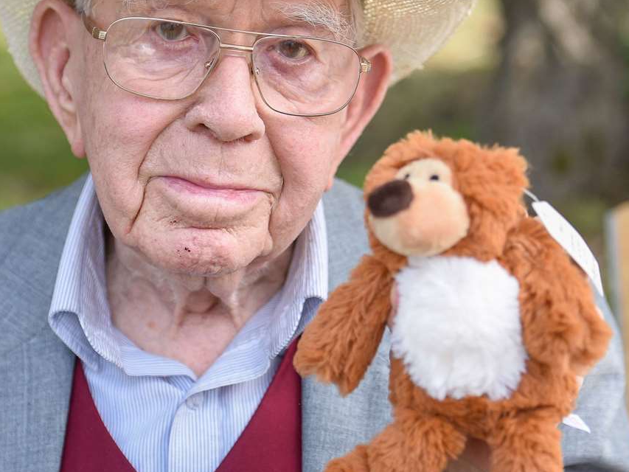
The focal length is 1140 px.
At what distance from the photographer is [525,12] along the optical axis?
4461mm

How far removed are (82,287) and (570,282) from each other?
1034mm

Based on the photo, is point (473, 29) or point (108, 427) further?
point (473, 29)

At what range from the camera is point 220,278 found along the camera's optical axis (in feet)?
6.38

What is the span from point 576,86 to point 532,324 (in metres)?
3.43

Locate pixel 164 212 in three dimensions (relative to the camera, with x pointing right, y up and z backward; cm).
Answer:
(-23, 4, -175)

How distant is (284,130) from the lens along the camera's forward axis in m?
1.76

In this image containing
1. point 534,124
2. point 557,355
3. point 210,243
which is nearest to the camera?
point 557,355

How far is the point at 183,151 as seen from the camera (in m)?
1.73

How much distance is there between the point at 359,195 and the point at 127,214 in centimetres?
62

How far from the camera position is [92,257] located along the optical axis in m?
2.07

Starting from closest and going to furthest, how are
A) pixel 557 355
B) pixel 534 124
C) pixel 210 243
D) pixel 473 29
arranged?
pixel 557 355
pixel 210 243
pixel 534 124
pixel 473 29

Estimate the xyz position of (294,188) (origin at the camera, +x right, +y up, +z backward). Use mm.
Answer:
(-32, 75, -1807)

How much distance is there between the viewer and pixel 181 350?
6.58 feet

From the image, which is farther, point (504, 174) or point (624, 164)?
point (624, 164)

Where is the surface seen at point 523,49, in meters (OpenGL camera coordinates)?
(0.82, 0.73, -4.49)

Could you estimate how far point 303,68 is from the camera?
1799 millimetres

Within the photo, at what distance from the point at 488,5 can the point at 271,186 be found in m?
5.37

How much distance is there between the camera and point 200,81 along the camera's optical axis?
1.74m

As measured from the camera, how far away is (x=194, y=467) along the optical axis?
1869mm

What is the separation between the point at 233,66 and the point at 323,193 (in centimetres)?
31

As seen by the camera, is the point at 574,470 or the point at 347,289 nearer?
the point at 347,289

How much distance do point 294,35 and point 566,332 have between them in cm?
76
